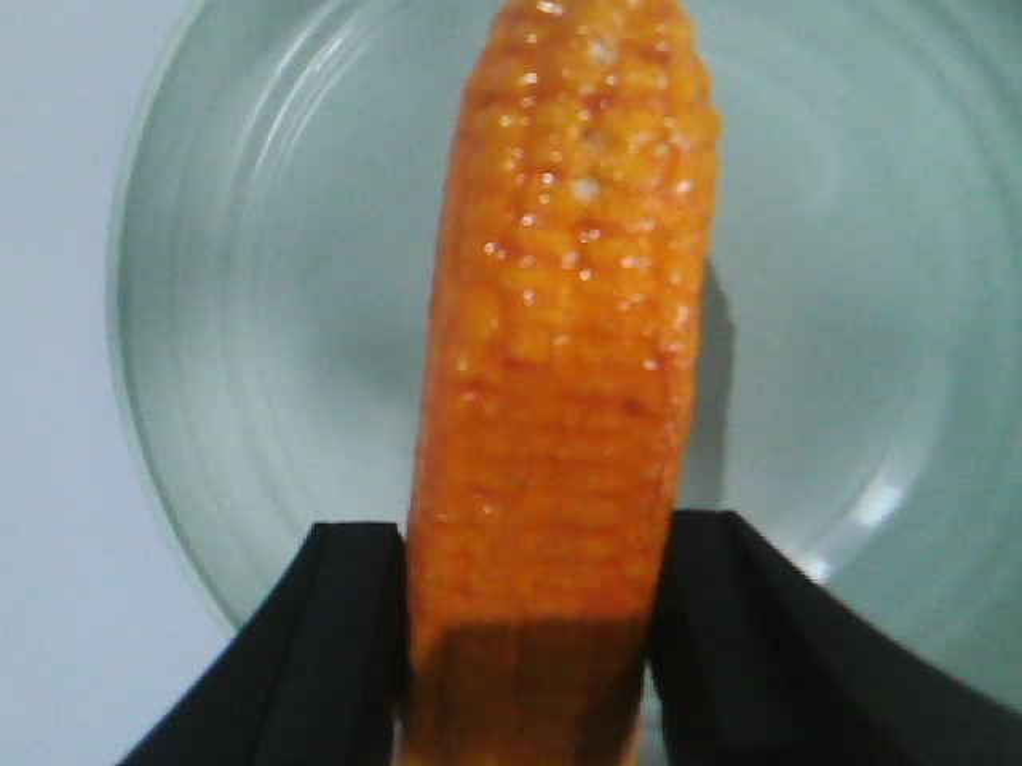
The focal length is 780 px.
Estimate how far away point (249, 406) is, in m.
0.18
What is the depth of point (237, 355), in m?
0.18
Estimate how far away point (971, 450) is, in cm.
14.5
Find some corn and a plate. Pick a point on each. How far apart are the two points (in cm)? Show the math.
Corn: pixel (559, 394), depth: about 9.1 cm
Plate: pixel (859, 414), depth: about 15.2 cm
Offset across the image: about 6.2 cm
Depth offset = 15.2 - 9.1 = 6.1 cm
Straight-line distance = sqrt(offset across the image^2 + depth offset^2) = sqrt(6.2^2 + 6.1^2) = 8.7 cm
